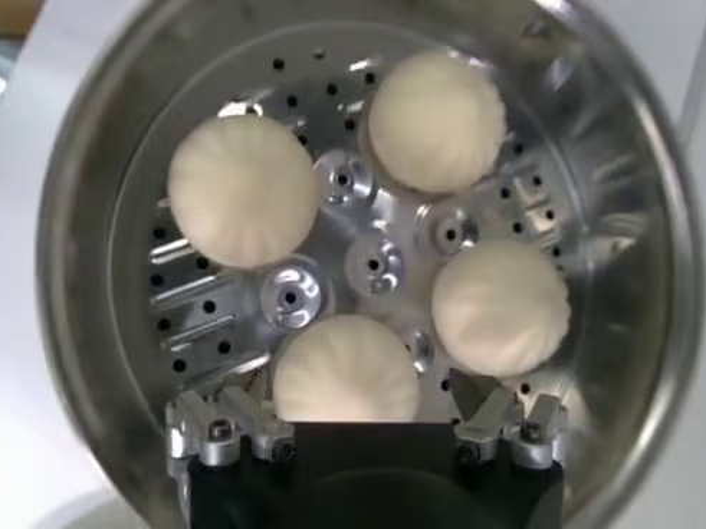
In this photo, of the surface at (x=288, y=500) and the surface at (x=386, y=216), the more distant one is the surface at (x=386, y=216).
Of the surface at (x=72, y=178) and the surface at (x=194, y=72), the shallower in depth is the surface at (x=72, y=178).
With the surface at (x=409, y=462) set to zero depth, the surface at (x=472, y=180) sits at 111 mm.
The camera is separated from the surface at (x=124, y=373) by 218 mm.
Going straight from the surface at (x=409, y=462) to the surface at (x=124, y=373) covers 145 mm.
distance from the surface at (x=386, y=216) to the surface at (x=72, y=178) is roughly 156 mm
